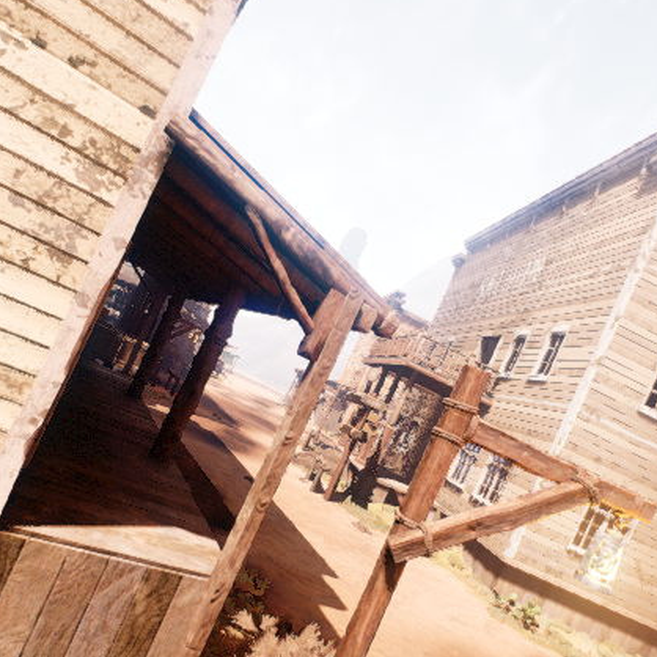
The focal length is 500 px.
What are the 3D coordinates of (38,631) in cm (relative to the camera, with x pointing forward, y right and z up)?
(343, -216, -225)

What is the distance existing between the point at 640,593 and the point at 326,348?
1323 centimetres

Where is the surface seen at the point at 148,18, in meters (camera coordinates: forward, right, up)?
(3.50, -1.23, 2.07)

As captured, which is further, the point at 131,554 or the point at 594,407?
the point at 594,407

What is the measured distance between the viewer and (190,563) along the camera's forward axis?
4086 mm

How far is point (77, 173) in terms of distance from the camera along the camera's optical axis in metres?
3.36

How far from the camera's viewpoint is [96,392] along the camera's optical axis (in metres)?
9.09

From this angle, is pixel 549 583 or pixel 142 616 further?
pixel 549 583

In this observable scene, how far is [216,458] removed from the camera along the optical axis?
1294cm

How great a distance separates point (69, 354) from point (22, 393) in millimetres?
405

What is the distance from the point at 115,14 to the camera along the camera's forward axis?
3399 mm

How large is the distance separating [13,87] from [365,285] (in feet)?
9.41

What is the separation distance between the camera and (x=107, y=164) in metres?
3.43

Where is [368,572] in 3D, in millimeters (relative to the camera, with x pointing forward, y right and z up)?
(9389, 741, -4732)

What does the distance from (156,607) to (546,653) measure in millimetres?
9024

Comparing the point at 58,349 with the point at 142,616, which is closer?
the point at 58,349

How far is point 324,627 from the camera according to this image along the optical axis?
249 inches

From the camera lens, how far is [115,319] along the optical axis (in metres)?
32.7

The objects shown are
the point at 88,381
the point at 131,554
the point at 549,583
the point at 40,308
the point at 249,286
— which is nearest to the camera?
the point at 40,308

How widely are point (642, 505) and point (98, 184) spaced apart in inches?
171

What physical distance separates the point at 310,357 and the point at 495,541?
36.5ft

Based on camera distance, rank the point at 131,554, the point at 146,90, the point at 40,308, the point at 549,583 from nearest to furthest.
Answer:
1. the point at 40,308
2. the point at 146,90
3. the point at 131,554
4. the point at 549,583

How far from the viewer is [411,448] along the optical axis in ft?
69.6
